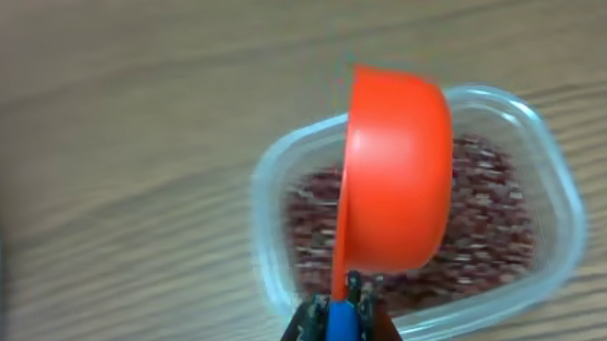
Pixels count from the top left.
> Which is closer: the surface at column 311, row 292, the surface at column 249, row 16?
surface at column 311, row 292
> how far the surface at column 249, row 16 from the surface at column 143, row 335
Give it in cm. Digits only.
24.7
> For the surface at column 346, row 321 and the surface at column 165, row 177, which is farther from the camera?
surface at column 165, row 177
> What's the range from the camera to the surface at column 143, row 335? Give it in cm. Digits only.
30.4
